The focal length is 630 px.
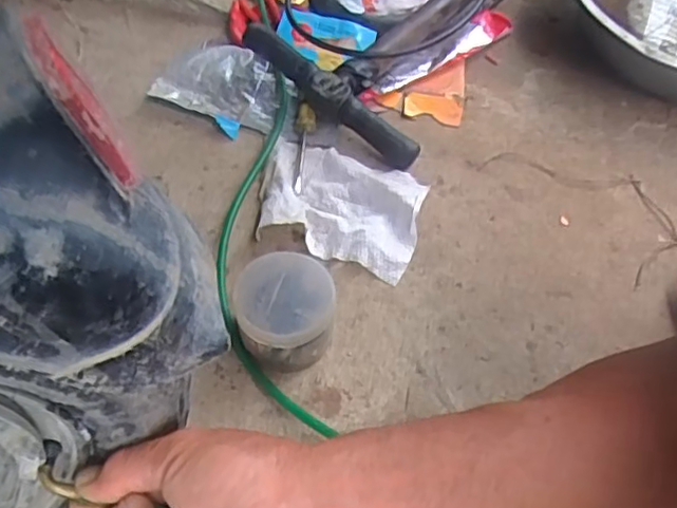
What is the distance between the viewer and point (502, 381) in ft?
1.85

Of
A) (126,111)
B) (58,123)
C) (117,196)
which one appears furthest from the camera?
(126,111)

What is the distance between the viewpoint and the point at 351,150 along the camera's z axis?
0.70m

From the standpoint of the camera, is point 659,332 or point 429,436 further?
point 659,332

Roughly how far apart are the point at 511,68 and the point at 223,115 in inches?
15.66

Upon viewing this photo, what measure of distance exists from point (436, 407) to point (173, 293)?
36.6 cm

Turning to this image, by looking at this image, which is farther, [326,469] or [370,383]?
[370,383]

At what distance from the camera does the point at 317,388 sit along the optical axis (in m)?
0.55

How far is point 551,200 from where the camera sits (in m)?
0.70

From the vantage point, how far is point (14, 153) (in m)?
0.17

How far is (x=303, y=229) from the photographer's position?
2.025ft

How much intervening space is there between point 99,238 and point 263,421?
359 millimetres

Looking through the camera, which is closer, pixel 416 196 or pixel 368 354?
pixel 368 354

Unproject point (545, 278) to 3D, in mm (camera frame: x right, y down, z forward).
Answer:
(206, 24, 633)

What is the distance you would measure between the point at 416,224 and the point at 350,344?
14.9cm

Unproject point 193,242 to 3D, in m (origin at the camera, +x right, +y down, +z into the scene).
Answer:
(-0.060, -0.005, 0.264)

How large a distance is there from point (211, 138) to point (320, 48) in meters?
0.17

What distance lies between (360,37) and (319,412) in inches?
19.58

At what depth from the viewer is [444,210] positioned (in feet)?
2.21

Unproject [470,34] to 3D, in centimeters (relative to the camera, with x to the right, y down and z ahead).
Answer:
(17.7, -29.3, 85.6)

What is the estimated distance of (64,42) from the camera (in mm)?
824

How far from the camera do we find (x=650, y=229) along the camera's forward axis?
0.69 meters

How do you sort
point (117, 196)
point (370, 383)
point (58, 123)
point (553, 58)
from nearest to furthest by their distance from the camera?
point (58, 123), point (117, 196), point (370, 383), point (553, 58)
